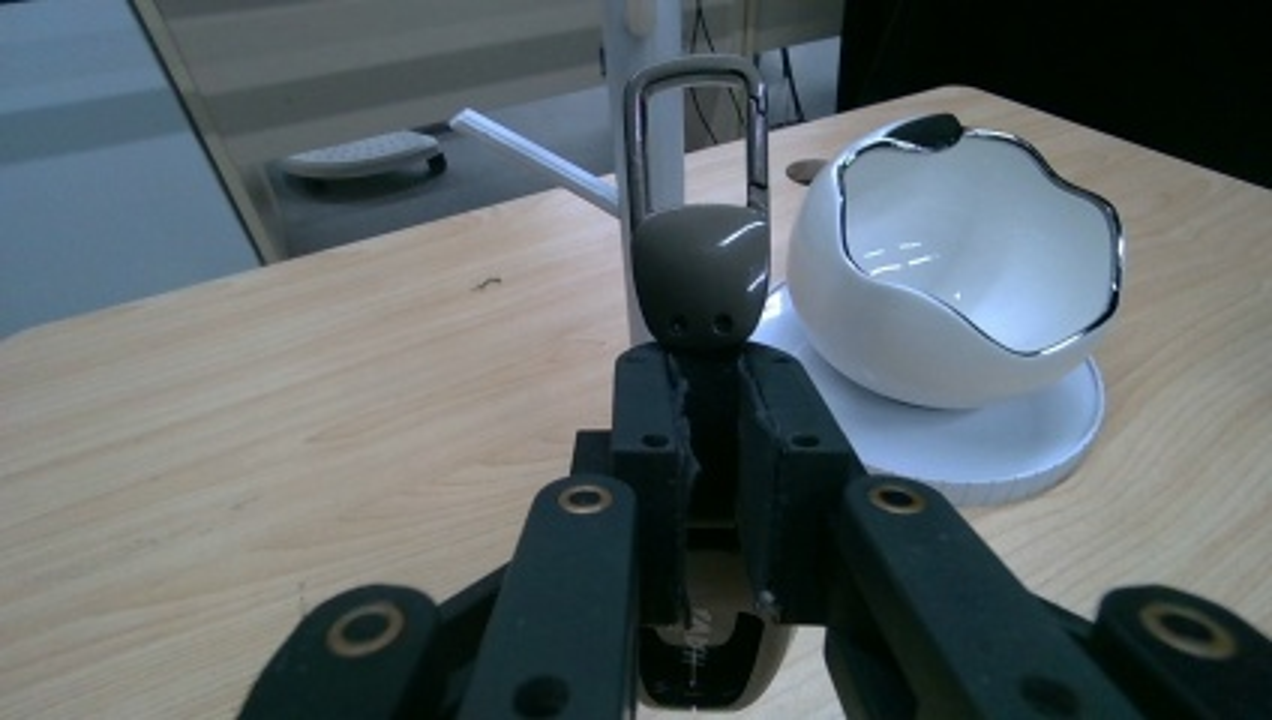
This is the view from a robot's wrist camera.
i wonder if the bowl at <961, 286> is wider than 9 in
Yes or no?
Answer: no
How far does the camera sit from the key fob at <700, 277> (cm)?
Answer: 11.0 cm
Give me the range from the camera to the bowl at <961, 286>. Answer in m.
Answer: 0.328 m
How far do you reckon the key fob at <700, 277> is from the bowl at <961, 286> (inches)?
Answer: 10.5 in
